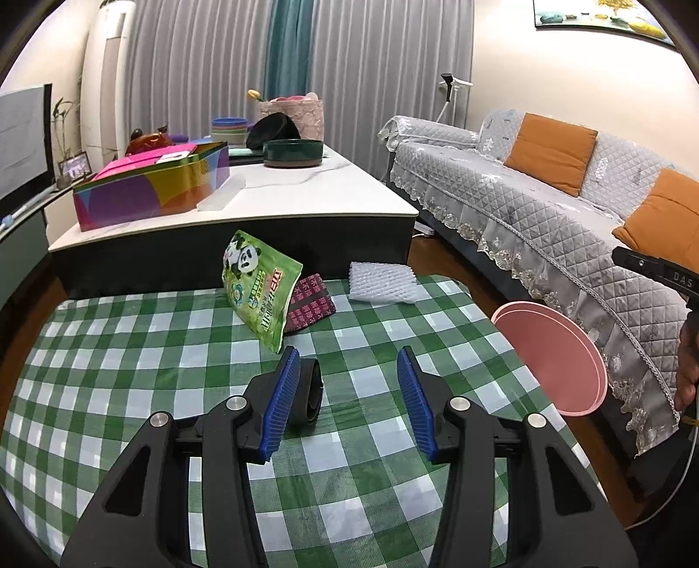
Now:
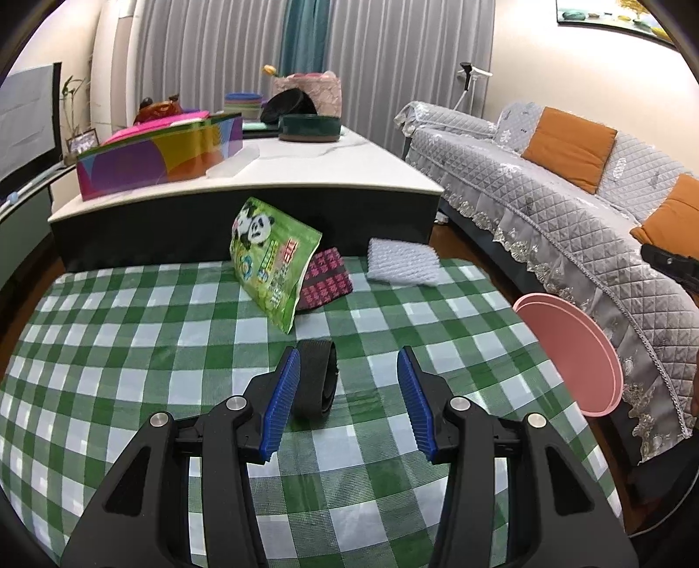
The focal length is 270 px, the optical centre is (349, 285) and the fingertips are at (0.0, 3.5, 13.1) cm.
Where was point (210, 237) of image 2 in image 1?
[203, 266]
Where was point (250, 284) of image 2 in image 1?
[242, 310]
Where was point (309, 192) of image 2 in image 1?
[293, 221]
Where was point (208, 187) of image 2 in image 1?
[199, 220]
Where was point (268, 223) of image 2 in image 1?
[256, 254]
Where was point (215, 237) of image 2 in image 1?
[207, 266]
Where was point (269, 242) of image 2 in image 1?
[257, 271]
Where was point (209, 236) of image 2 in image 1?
[202, 265]
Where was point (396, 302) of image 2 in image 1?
[375, 320]
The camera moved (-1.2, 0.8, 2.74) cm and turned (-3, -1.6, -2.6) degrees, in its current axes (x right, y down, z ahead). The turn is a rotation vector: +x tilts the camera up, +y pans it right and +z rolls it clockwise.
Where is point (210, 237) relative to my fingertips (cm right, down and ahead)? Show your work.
Same point in image 1: (203, 266)
Lens distortion: too large to triangulate
Depth ≈ 28.8 cm
Right of the camera ≈ -16.6 cm
Down from the camera ≈ -5.7 cm
From the fingertips = (right, down, depth) − fingertips = (-16.6, -5.7, 28.8) − (0.0, 3.5, 13.1) = (-16.6, -9.2, 15.7) cm
Between the fingers? no
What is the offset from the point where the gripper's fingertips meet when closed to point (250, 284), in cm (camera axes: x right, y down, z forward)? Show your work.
Same point in image 1: (242, 310)
Lens distortion: small
With the camera's turn undone = (242, 310) rotated by (3, 1.6, 2.6) degrees = (250, 291)
Parallax in y = 291 − 284 = 7 px, too small to triangulate
Depth ≈ 26.5 cm
Right of the camera ≈ -10.2 cm
Down from the camera ≈ 0.0 cm
From the fingertips = (right, down, depth) − fingertips = (-10.2, 0.0, 26.5) − (0.0, 3.5, 13.1) = (-10.2, -3.5, 13.4) cm
Between the fingers? no
